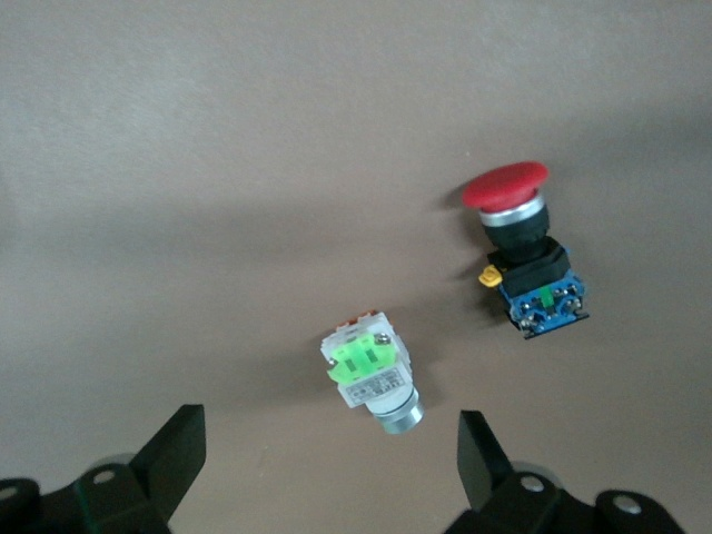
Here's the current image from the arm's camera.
Query: Quick one: depth of pixel (249,288) (cm)? A rough figure will do.
Result: Maybe 24 cm.
Query: Tell me: pixel (683,352) or pixel (690,137), which is nearer the camera?
Result: Pixel (690,137) is nearer.
Query: If I'm looking through this camera, how far away is pixel (348,441) (cm)? A rough figure will do.
Result: About 26 cm.
Query: Check whether pixel (63,316) lies at a greater depth than pixel (502,79).
Result: yes
Query: Camera distance of pixel (665,273) (cm)? A rough figure will do.
Result: Close to 22 cm.
